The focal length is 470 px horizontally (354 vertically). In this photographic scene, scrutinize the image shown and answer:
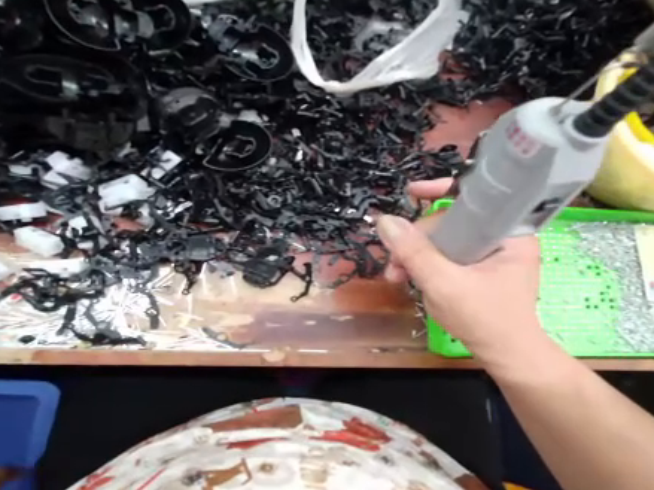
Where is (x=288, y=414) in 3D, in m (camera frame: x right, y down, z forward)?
(-0.028, 0.164, 0.339)

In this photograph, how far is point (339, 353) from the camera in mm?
332

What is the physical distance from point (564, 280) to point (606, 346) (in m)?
0.07

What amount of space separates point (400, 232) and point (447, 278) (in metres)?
0.04

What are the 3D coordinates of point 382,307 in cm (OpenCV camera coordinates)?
(4.3, 6.4, 35.5)

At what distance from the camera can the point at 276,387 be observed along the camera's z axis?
1.647 ft

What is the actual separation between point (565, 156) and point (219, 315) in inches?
10.43

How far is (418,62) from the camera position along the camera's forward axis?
13.62 inches

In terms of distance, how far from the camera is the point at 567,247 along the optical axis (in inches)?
14.91

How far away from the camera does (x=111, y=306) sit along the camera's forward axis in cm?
32.8

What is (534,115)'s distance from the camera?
0.15 m

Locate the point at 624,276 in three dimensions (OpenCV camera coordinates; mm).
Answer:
(244, 35, 374)

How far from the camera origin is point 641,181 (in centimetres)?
33.0

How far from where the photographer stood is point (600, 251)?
37.9 cm

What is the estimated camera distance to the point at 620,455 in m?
0.23
